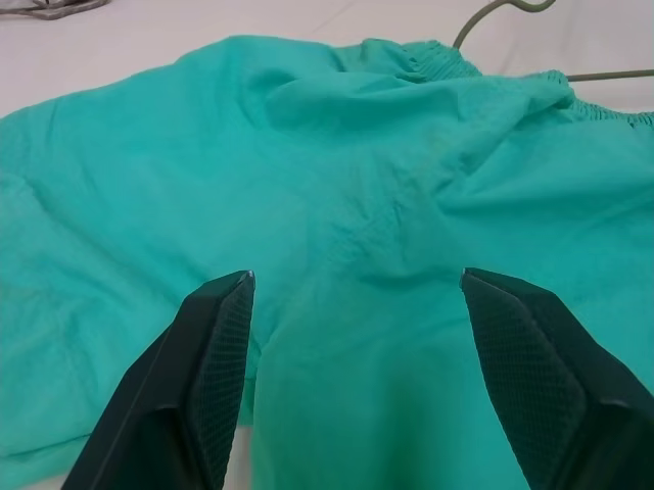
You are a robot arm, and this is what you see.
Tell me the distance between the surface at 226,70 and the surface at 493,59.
Approx. 20.4 centimetres
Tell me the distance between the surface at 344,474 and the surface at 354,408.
Approx. 2.2 centimetres
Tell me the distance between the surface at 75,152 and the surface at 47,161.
Approx. 1.6 centimetres
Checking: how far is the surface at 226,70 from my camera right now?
Approx. 25.1 centimetres
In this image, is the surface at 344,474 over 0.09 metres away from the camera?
Yes
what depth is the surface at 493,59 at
Approx. 30.9 centimetres
